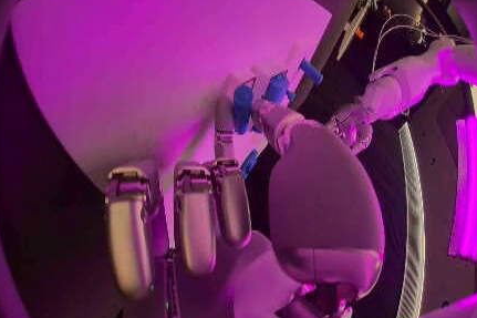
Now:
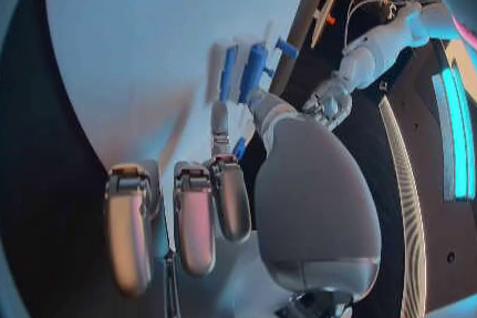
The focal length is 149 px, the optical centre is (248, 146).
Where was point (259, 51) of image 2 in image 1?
[279, 82]
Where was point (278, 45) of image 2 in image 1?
[300, 67]
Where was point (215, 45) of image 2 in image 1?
[227, 77]
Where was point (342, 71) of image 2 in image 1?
[366, 99]
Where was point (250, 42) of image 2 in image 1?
[270, 73]
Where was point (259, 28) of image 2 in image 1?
[281, 54]
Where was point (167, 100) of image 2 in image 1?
[172, 134]
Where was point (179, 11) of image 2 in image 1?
[184, 49]
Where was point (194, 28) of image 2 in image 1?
[202, 63]
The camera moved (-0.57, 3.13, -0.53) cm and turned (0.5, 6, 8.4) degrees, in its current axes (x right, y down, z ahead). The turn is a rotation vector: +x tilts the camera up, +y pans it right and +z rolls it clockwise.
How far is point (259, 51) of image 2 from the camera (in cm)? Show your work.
Same point in image 1: (279, 82)
Lens distortion: too large to triangulate
Estimated depth ≈ 14.5 cm
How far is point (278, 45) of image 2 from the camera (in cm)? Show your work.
Same point in image 1: (300, 67)
Lens distortion: too large to triangulate
Estimated depth ≈ 24.5 cm
